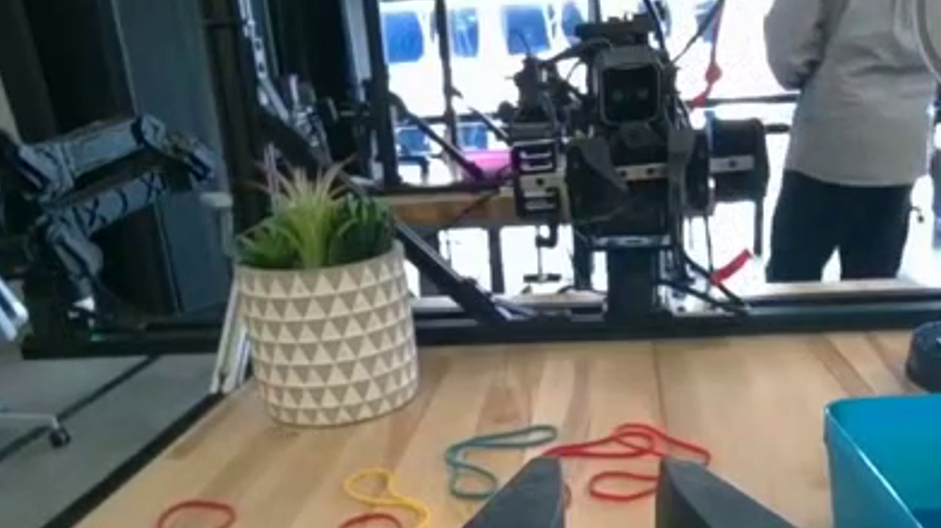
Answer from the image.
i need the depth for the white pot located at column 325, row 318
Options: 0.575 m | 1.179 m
0.575 m
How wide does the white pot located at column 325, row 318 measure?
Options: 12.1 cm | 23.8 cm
12.1 cm
